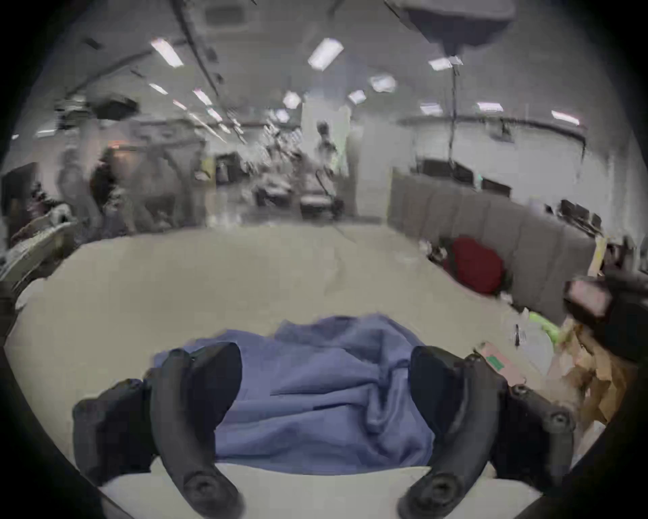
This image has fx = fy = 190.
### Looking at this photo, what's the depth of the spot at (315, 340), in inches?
It's roughly 13.4 in from the lens.

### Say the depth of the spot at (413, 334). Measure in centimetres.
Close to 36.0 cm.

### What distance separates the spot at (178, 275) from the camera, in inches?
Estimated at 18.2 in.

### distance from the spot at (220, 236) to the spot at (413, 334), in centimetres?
Best guess: 80.9 cm.

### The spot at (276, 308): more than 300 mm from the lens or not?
Yes.

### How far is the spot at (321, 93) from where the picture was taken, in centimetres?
About 431.6 cm.

